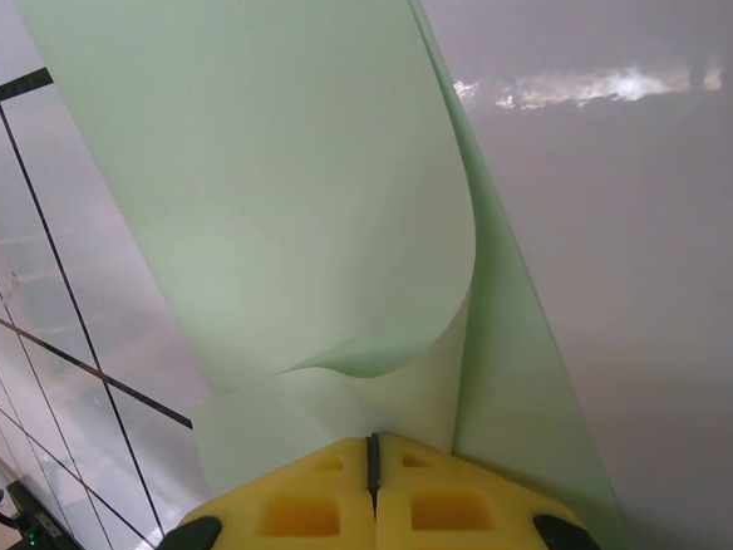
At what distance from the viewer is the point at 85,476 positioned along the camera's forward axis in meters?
0.271

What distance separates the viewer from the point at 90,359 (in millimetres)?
187

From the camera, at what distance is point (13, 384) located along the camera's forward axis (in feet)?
1.008

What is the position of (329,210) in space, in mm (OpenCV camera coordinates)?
(-6, -10, 79)

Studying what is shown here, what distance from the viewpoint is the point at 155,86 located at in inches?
3.81

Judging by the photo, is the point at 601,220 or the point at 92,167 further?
the point at 92,167

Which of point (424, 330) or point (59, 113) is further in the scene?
point (59, 113)

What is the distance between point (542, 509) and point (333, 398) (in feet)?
0.146

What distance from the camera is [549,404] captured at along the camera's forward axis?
6.7cm

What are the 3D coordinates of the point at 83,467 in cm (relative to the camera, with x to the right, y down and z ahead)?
(-15.5, 10.6, 26.7)

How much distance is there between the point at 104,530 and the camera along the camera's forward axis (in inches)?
11.62

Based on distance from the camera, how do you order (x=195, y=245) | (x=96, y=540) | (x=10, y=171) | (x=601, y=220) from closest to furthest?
(x=601, y=220)
(x=195, y=245)
(x=10, y=171)
(x=96, y=540)

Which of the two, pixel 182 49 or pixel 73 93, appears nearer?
pixel 182 49

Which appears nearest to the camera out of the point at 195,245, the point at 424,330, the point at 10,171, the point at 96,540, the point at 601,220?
the point at 601,220

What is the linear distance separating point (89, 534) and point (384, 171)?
1.231ft

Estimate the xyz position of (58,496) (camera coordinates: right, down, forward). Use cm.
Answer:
(-22.5, 16.2, 35.5)

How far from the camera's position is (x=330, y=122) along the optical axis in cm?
7.3

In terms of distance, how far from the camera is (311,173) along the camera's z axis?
79mm

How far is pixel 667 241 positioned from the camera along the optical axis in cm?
5.1

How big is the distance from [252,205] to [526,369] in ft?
0.181

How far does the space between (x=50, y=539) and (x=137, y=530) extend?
0.229m

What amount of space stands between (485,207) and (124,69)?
83mm

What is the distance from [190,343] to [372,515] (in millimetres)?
81
